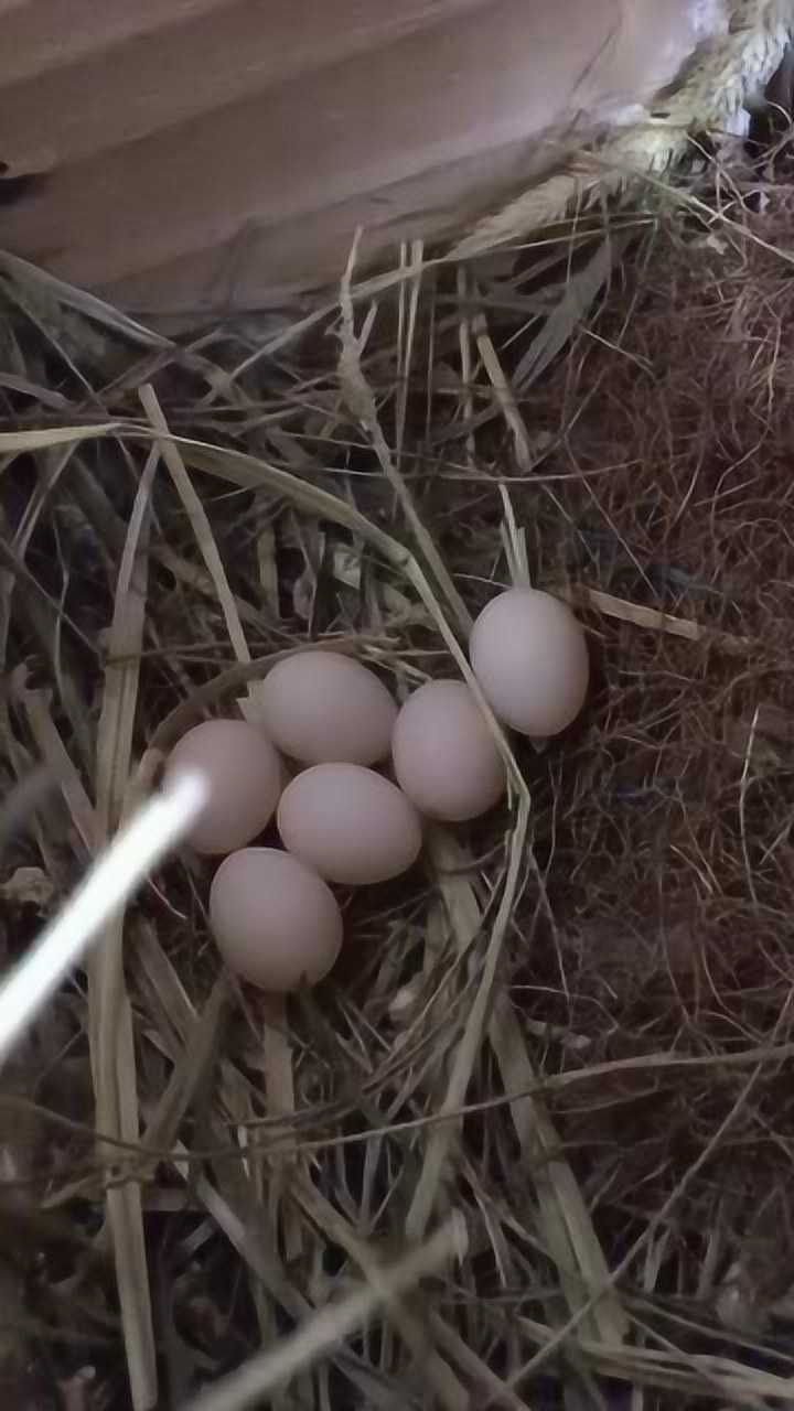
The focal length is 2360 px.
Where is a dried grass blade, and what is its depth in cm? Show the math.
Pixel: (536, 1127)
Edges: (438, 838), (608, 1342)
Size in the image = sqrt((608 - 438)^2 + (1342 - 838)^2) = 532 px
Actual size ≈ 18.4 cm
Depth = focal length * actual size / size in the image = 2360 * 18.4 / 532 = 81.6 cm
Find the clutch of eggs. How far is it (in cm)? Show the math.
Pixel: (347, 790)
Edges: (212, 901), (568, 613)
Size in the image = sqrt((568 - 212)^2 + (901 - 613)^2) = 458 px
Actual size ≈ 16.3 cm
Depth = focal length * actual size / size in the image = 2360 * 16.3 / 458 = 84.0 cm
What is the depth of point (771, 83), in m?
0.94
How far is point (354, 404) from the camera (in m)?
0.90
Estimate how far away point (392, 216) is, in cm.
92.2
